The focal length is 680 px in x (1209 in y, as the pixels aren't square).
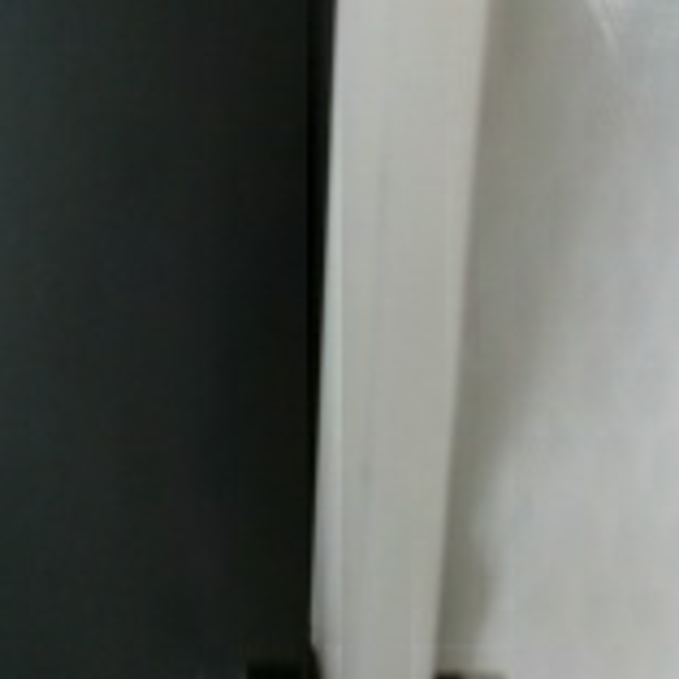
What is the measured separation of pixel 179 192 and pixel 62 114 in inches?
0.88

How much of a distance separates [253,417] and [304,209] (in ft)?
0.082

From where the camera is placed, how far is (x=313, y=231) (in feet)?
0.400

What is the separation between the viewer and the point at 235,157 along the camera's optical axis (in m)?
0.123

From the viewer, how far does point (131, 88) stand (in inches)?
4.81

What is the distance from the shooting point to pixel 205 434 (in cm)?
13.1

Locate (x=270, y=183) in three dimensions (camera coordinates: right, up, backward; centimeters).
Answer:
(-1.3, 1.6, -12.4)

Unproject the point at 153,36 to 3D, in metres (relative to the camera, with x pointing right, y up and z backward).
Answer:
(-0.033, 0.030, -0.121)

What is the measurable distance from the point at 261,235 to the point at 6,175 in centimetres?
4.8

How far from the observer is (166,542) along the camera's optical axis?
134 millimetres

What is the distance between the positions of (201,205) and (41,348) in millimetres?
35

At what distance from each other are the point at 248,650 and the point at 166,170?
0.183ft

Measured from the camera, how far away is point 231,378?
0.424ft

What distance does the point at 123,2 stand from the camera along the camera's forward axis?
12.0 cm

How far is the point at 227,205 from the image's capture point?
12.5 cm

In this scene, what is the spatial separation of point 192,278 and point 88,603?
0.044 metres

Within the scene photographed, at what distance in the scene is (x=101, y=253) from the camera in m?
0.126

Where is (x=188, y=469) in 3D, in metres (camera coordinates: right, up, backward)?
(-0.030, -0.014, -0.132)
